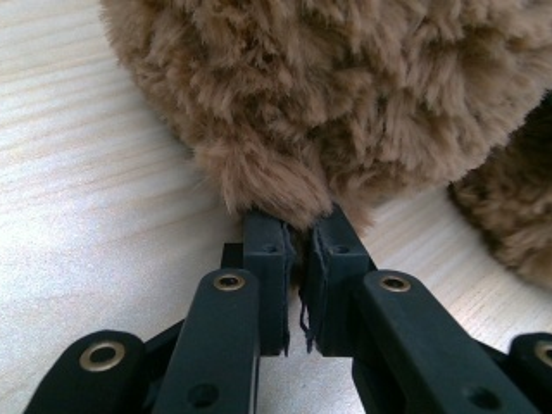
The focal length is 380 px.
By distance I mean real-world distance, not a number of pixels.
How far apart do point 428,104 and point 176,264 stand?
7.6cm

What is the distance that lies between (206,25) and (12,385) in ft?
0.288

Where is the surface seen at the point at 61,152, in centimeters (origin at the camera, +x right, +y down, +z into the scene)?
(-6.6, -1.7, 11.1)

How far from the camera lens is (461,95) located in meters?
0.082

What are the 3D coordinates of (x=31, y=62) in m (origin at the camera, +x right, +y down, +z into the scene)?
(-0.084, -0.050, 0.124)

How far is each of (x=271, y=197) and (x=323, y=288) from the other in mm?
24

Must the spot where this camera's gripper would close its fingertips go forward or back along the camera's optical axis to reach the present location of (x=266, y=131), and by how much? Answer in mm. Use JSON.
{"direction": "back", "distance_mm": 27}

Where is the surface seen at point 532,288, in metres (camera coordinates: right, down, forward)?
(0.096, 0.031, 0.144)

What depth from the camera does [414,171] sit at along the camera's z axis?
90 mm

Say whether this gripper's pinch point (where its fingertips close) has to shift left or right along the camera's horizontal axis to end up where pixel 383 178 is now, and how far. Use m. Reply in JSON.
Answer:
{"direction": "right", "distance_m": 0.023}

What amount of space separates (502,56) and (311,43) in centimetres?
3.9

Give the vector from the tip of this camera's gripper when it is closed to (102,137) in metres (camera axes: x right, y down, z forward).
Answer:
(-0.060, -0.030, 0.005)

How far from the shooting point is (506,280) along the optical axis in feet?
0.471

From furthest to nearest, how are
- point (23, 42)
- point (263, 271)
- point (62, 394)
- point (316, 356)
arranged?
1. point (23, 42)
2. point (316, 356)
3. point (263, 271)
4. point (62, 394)

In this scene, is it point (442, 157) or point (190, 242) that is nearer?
point (442, 157)

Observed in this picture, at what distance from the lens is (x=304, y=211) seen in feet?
0.289

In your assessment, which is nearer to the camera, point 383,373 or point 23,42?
point 383,373

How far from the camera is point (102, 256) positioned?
9.9 cm

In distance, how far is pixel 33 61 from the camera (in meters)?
0.125

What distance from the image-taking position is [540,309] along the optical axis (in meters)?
0.143

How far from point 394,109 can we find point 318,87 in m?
0.018

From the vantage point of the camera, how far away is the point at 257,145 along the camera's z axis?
87mm

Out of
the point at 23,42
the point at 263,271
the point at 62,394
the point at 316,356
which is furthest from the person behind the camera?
the point at 23,42

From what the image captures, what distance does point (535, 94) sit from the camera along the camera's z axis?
87 millimetres

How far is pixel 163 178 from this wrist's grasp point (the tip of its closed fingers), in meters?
0.043

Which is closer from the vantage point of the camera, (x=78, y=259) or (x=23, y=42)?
(x=78, y=259)
